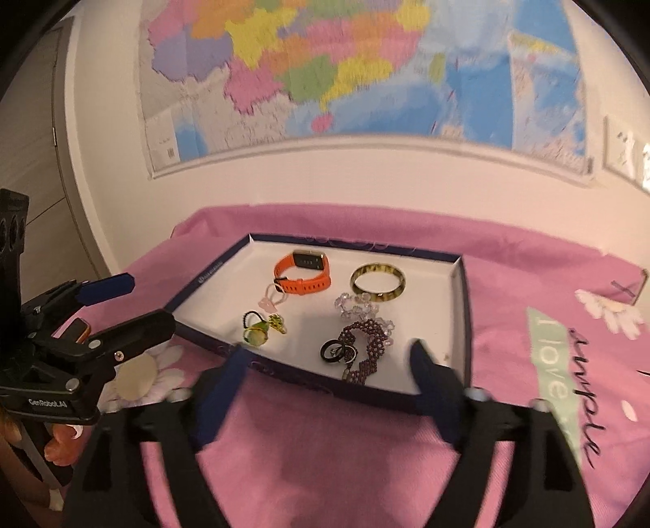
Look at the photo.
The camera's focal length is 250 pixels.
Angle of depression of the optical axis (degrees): 33
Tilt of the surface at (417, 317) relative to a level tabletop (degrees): 2
